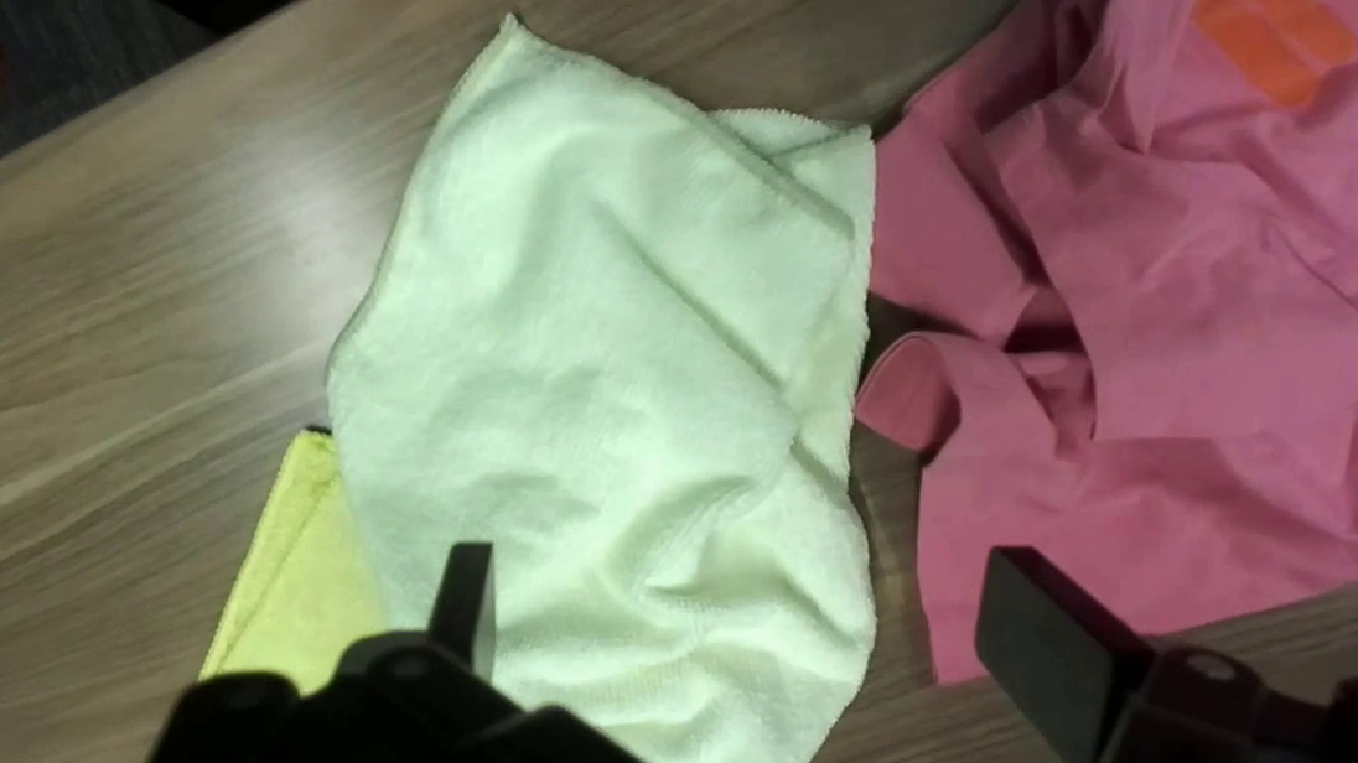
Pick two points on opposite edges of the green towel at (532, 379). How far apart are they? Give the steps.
True size ≈ 18.6 cm
Edge pixels: (349, 322), (849, 479)
Size in pixels = √((849 − 349)² + (479 − 322)²) = 524 px
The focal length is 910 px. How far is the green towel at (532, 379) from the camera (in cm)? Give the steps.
Depth = focal length × true size / size in pixels = 910 × 18.6 / 524 = 32.3 cm
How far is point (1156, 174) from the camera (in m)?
0.275
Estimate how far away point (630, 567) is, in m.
0.292
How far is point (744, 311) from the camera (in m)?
0.292
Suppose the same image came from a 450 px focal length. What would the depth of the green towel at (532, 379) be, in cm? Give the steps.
Depth = focal length × true size / size in pixels = 450 × 18.6 / 524 = 16.0 cm
